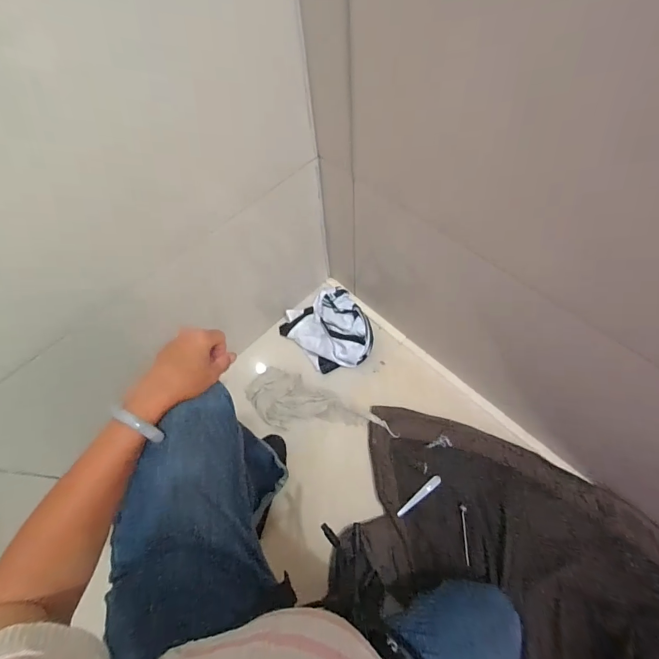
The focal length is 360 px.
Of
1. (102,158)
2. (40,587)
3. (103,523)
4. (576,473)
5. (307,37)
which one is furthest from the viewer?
(576,473)

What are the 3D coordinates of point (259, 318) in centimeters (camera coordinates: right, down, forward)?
(-19.2, -3.0, 98.2)

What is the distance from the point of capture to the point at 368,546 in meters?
0.723

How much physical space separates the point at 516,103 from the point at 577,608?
0.870 m

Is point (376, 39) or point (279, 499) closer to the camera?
point (376, 39)

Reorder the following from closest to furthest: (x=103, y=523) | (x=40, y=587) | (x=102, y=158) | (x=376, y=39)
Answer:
1. (x=40, y=587)
2. (x=103, y=523)
3. (x=376, y=39)
4. (x=102, y=158)

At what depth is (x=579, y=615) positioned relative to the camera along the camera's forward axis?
0.667 m

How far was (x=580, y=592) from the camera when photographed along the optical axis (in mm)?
688

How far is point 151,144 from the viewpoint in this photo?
0.646 meters

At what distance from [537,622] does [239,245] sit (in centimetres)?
98.3

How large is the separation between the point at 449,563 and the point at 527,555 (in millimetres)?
155

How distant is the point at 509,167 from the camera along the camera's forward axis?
0.509 metres

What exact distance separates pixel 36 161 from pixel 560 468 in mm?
1101

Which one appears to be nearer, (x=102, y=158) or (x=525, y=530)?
(x=102, y=158)

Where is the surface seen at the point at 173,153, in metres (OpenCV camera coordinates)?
(-0.298, -0.336, 0.687)

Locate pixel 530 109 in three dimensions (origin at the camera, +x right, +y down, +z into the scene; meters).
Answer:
(0.259, -0.285, 0.464)

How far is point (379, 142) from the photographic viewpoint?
1.936 ft

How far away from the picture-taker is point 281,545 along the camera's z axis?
76.9 cm

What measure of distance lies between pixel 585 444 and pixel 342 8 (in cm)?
92.3

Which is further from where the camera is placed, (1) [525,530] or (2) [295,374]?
(2) [295,374]

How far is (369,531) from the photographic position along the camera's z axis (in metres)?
0.736

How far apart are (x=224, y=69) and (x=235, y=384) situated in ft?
2.193

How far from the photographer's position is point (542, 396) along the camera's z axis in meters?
0.849
